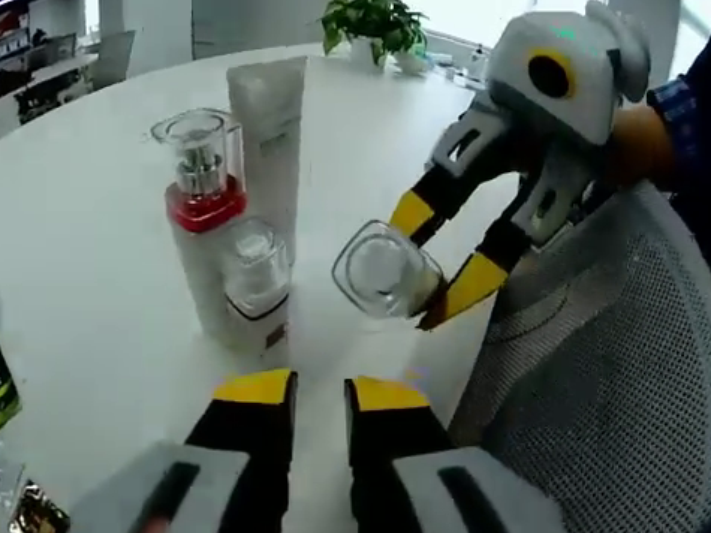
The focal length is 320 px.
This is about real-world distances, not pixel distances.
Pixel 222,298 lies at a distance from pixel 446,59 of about 184.7 cm.
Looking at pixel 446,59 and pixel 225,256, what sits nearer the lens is pixel 225,256.
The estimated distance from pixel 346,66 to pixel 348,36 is 12.9 cm.
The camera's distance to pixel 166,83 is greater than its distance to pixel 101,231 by 41.9 cm.
